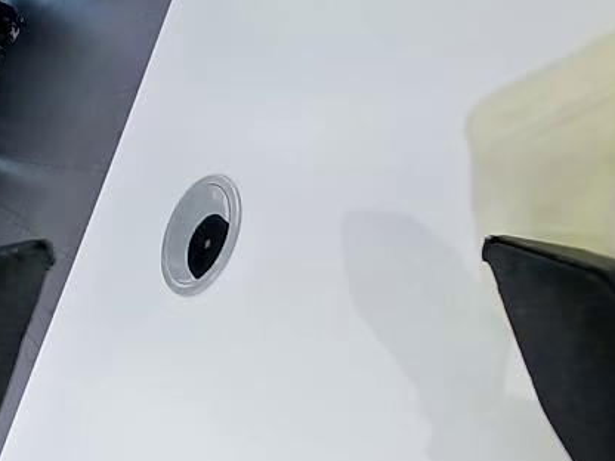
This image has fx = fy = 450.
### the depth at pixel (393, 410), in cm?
14.9

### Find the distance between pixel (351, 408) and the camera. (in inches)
6.3

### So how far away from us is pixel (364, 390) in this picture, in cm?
15.9

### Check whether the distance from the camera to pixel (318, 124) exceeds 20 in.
Nope

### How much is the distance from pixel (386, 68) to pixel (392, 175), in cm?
5.5

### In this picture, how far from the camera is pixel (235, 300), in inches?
9.0

